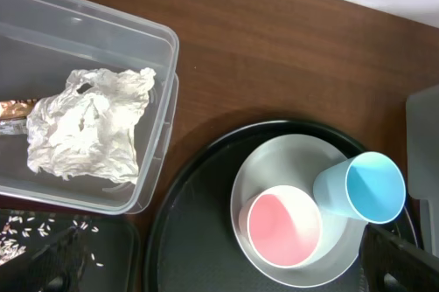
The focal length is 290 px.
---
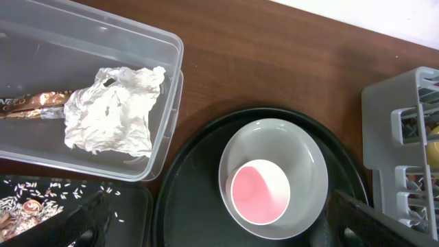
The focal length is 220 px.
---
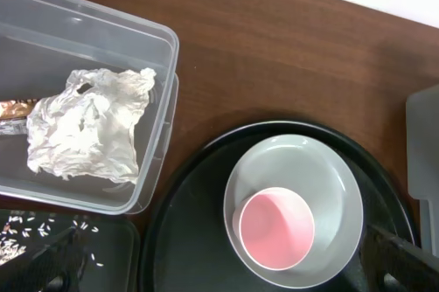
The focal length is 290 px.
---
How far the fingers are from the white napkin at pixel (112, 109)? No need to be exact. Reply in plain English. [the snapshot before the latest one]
From the end effector fingertips to the white napkin at pixel (112, 109) it is 0.25 metres.
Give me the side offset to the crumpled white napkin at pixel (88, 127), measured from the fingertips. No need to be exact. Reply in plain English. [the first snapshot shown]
Seen from the wrist camera, the crumpled white napkin at pixel (88, 127) is offset from the fingertips by 0.14 metres left.
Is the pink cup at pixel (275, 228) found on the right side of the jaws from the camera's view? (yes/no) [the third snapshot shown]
yes
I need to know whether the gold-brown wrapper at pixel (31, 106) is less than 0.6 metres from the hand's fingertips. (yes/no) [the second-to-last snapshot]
yes
